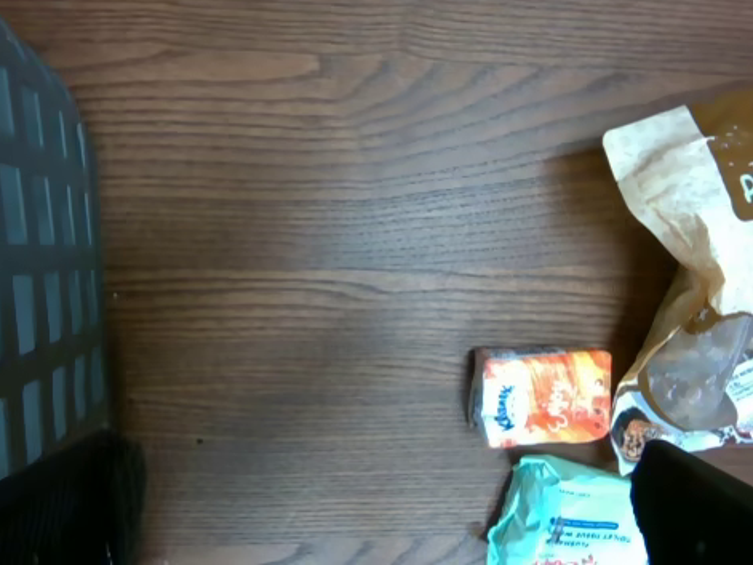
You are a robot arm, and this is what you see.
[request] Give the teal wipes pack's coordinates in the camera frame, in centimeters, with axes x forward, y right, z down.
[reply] [29.4, 10.3, 14.1]
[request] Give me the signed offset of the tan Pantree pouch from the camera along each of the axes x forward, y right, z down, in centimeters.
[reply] [24.7, 16.7, -5.4]
